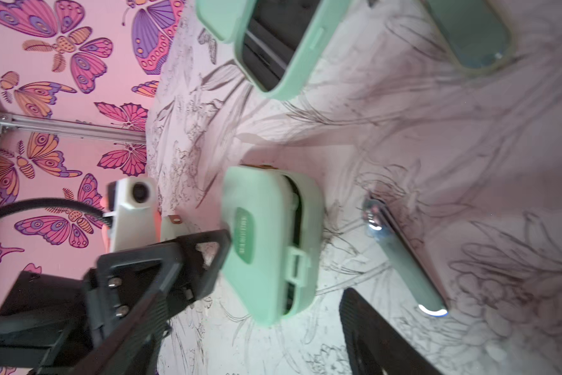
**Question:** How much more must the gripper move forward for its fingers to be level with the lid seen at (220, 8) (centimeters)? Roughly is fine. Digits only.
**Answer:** 24

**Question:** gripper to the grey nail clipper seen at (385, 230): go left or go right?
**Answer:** right

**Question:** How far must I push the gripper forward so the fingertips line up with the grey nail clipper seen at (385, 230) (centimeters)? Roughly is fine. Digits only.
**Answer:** 3

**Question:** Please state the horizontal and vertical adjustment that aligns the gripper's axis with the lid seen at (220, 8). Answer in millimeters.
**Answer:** 40 left and 143 up

